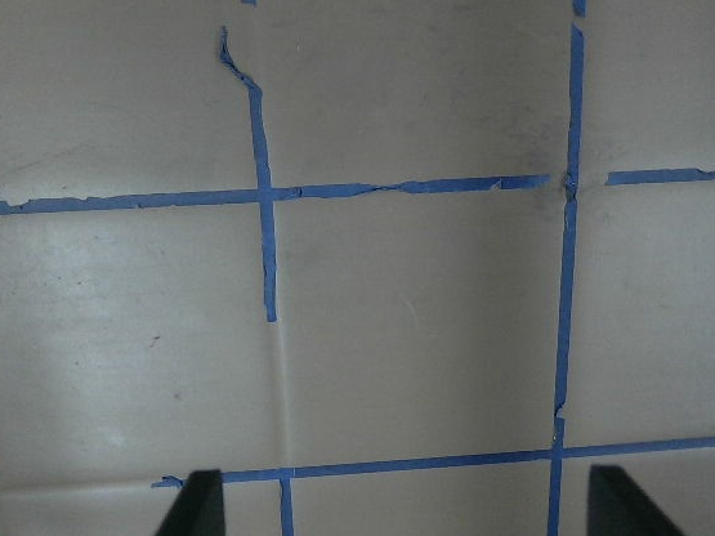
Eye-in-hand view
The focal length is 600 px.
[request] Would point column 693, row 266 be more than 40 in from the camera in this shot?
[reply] No
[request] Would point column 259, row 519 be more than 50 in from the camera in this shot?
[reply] No
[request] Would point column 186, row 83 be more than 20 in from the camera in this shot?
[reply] No
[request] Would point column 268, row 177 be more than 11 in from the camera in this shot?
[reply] Yes
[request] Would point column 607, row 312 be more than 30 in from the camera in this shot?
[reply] No
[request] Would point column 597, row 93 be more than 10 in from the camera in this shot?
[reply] Yes
